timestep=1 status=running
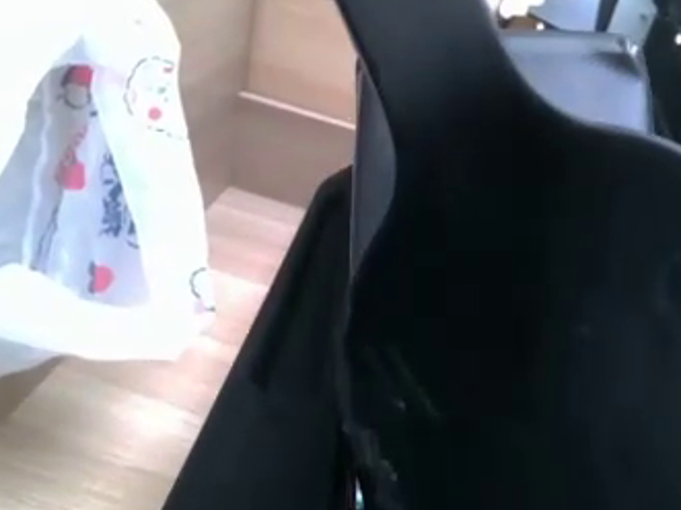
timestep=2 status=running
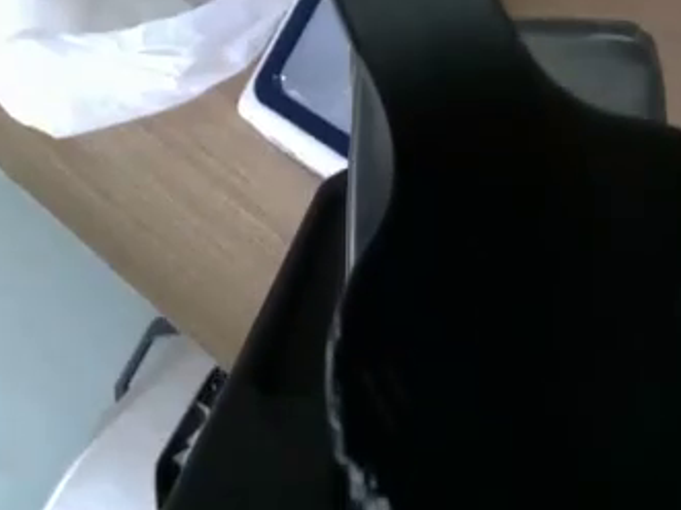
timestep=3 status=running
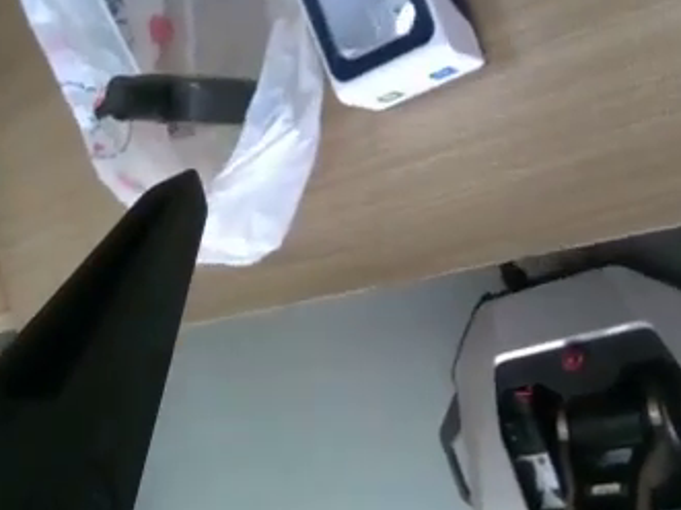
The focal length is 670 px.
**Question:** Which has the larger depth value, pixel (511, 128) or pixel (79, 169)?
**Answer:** pixel (79, 169)

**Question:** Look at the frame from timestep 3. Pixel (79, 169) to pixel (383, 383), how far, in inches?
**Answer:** 35.7 inches

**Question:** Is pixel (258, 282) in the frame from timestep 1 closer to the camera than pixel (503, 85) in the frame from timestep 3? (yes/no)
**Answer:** no

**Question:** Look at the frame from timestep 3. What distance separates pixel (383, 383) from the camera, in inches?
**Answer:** 57.3 inches

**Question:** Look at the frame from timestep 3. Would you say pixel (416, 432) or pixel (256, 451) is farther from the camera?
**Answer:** pixel (256, 451)

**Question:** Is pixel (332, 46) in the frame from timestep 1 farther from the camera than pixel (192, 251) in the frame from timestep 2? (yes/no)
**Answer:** yes

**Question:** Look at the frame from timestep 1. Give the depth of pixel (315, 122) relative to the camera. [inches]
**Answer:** 34.6 inches

